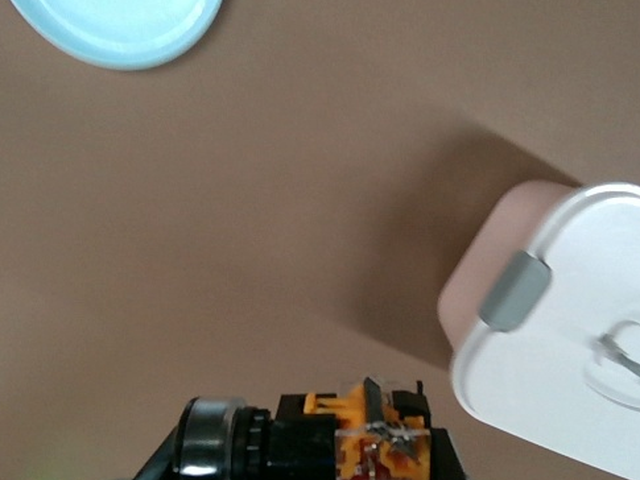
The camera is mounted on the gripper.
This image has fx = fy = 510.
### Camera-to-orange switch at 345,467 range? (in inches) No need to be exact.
Around 5 in.

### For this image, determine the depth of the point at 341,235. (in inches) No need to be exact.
The point at 341,235 sits about 21 in away.

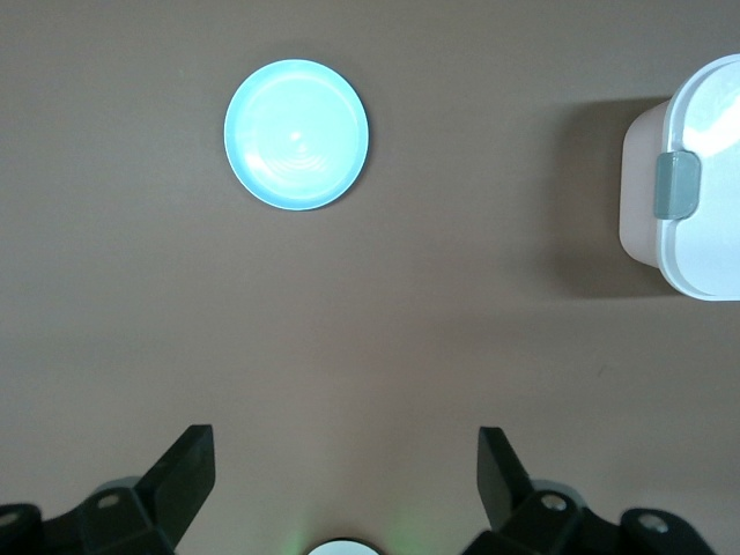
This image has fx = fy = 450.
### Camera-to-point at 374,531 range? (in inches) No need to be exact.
Around 27 in.

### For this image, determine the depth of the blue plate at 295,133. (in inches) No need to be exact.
The blue plate at 295,133 sits about 23 in away.

